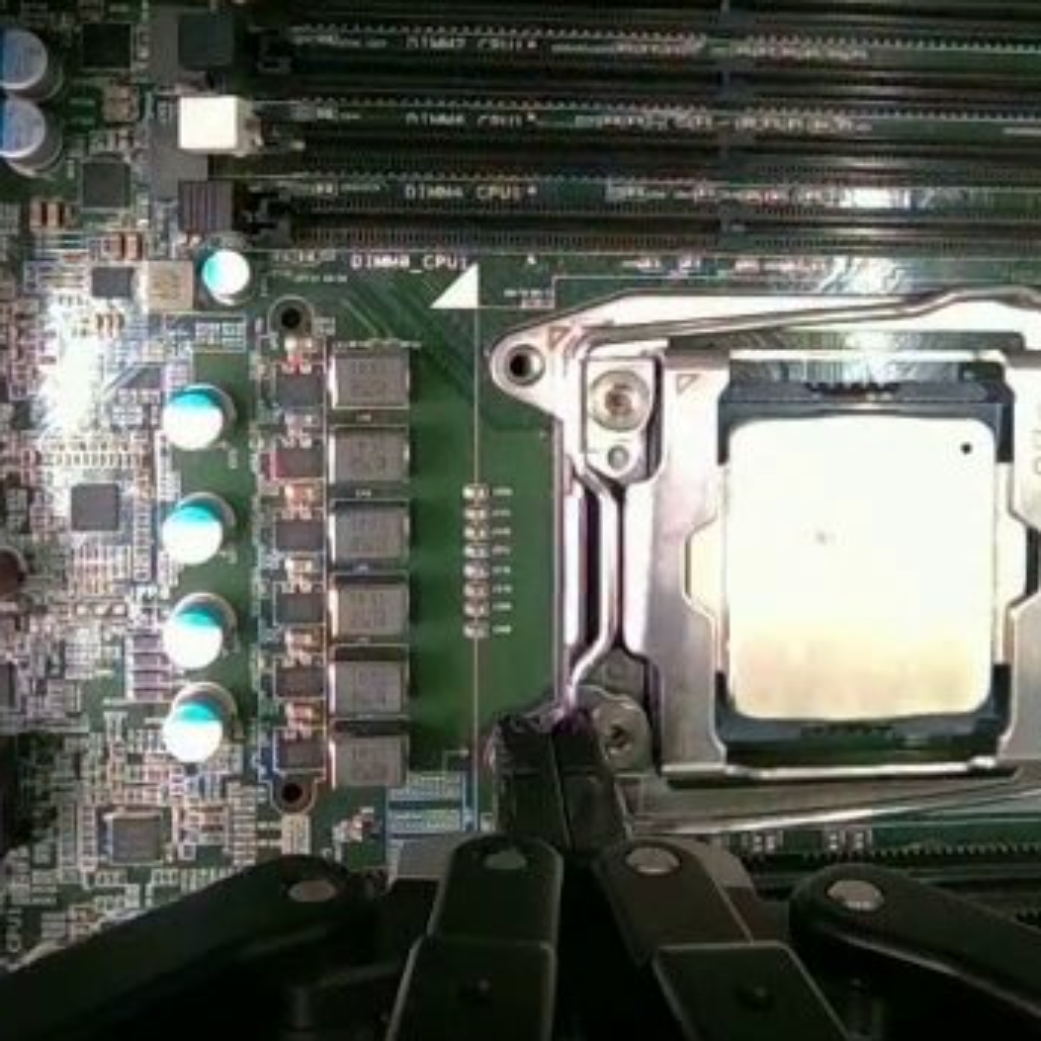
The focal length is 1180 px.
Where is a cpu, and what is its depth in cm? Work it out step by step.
Location: (864, 567)
Edges: (852, 413), (852, 719)
Span in the image = 719 - 413 = 306 px
Real span ≈ 4.3 cm
Depth = focal length × real span / span in the image = 1180 × 4.3 / 306 = 16.6 cm
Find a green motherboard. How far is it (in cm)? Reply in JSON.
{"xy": [75, 419], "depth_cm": 16.3}
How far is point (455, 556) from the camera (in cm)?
16.8
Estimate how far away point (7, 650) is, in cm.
16.3
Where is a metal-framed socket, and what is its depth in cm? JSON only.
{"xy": [600, 535], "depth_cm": 16.5}
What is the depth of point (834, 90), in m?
0.170
